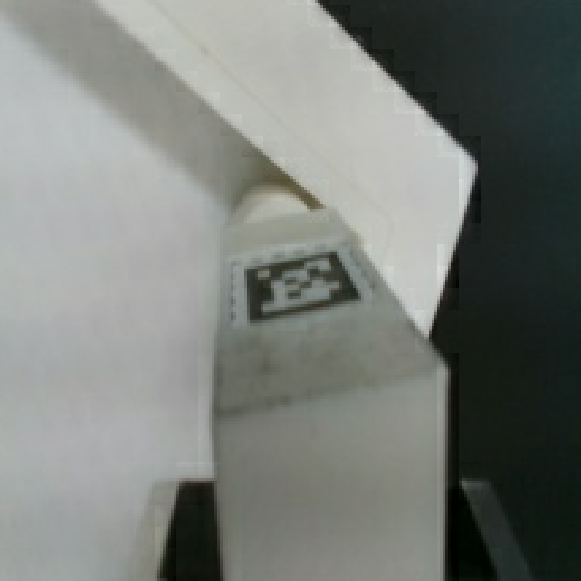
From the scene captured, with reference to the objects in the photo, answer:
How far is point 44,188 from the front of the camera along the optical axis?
13.7 cm

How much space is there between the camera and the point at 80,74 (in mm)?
134

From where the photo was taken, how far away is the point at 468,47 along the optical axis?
0.155m

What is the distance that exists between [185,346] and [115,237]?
0.031 metres

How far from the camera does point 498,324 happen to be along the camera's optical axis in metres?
0.171

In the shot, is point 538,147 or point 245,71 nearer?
point 245,71

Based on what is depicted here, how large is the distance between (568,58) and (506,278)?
0.051 m

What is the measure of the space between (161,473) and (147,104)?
73mm

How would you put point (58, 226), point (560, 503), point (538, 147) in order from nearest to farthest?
point (58, 226), point (538, 147), point (560, 503)

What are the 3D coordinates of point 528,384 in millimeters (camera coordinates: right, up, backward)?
(97, -21, -176)

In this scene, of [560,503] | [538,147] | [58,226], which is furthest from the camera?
[560,503]

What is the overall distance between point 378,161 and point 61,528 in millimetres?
129

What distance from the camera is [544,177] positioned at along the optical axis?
0.166 m

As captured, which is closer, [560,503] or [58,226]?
[58,226]

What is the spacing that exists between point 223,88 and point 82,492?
0.096m

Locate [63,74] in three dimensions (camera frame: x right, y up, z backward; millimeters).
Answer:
(-70, 38, -133)

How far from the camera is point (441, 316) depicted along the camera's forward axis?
0.546 feet

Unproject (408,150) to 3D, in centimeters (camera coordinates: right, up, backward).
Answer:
(3.5, 2.3, -12.6)

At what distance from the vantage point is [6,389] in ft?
0.469

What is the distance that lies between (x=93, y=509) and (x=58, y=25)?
9.2 cm

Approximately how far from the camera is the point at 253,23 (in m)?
0.115

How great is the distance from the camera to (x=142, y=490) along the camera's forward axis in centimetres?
15.5
